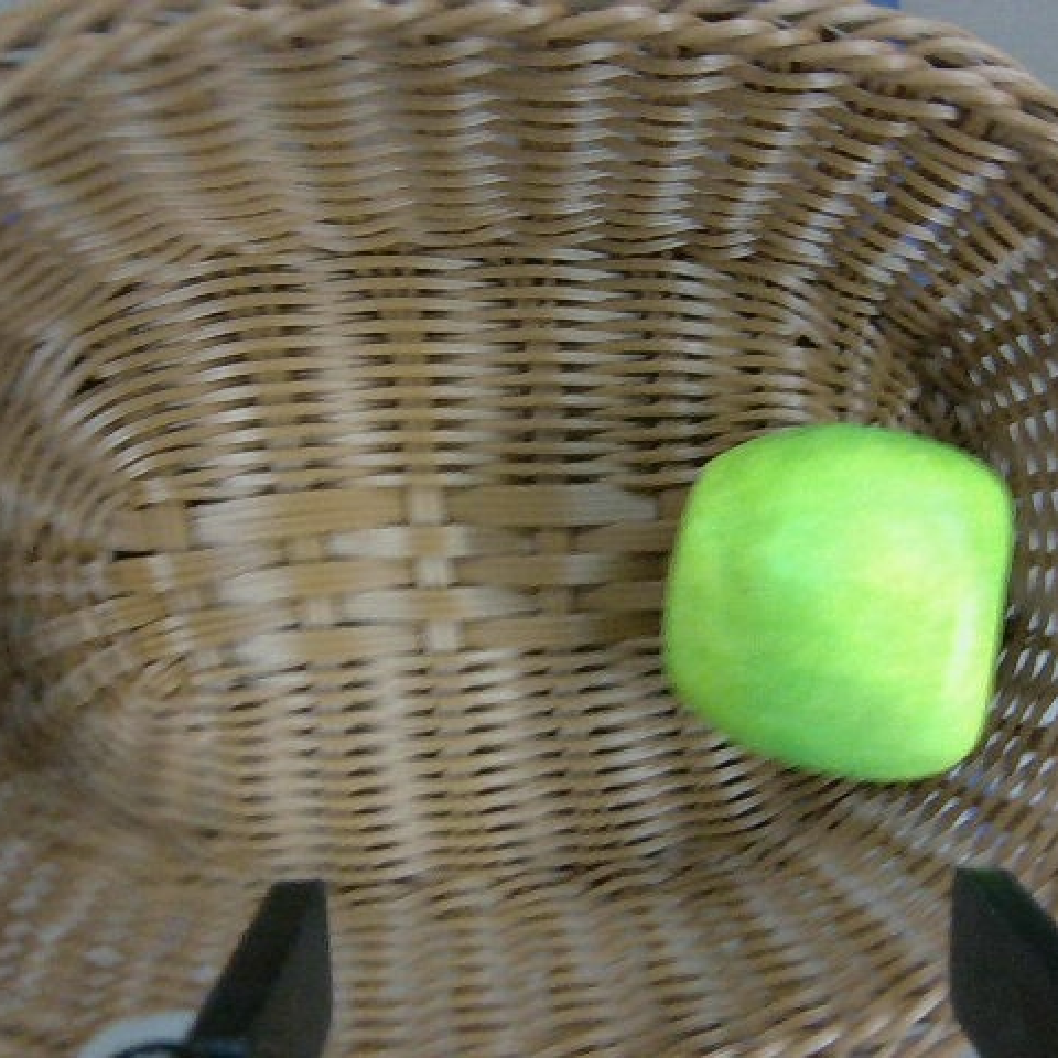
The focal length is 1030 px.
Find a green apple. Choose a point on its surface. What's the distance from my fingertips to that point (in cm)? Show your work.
Where the fingertips would meet: at (633, 898), depth ≈ 16.0 cm
Green apple: at (840, 578), depth ≈ 21.0 cm
Ahead = object depth − fingertip depth = 21.0 − 16.0 = 5.0 cm
Right of the fingertips ≈ 4.6 cm
Down from the fingertips ≈ -4.7 cm
Distance = √(ahead² + right² + down²) = √(5.0² + 4.6² + (-4.7)²) = 8.3 cm
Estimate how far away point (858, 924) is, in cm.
26.2
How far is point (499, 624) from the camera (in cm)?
26.9
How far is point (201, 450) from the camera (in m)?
0.254
